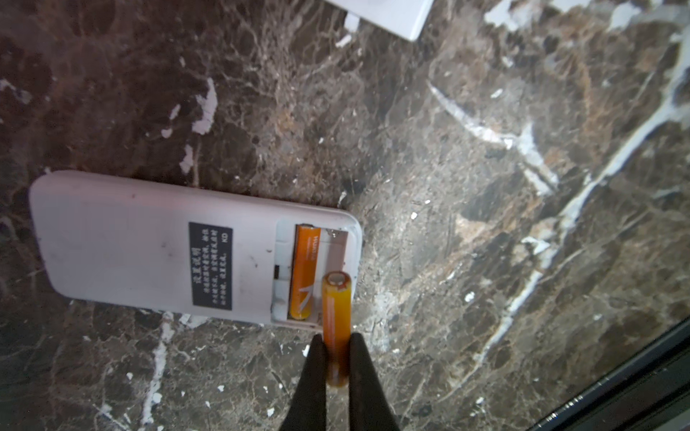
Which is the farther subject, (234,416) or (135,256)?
(234,416)

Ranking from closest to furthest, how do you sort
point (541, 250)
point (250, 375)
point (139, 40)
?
point (139, 40)
point (541, 250)
point (250, 375)

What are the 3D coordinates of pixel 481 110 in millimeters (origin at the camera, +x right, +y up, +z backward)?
(59, 37, -98)

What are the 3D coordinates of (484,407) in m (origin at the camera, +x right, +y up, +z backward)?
(0.091, -0.115, -0.148)

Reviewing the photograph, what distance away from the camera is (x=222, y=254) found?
9.8cm

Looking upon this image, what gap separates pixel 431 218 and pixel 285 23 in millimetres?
96

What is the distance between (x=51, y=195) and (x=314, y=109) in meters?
0.107

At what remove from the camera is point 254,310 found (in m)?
0.106

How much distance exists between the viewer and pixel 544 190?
0.108 metres

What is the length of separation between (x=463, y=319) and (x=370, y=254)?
0.062m

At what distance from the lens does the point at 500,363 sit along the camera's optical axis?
0.138 m

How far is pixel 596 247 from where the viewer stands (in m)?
0.116

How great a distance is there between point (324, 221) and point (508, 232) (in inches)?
3.46

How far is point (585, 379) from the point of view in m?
0.141

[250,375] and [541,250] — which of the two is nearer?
[541,250]

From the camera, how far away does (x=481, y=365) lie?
0.454ft

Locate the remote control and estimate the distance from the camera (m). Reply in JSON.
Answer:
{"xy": [131, 238], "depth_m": 0.097}

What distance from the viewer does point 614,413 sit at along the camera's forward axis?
147 millimetres
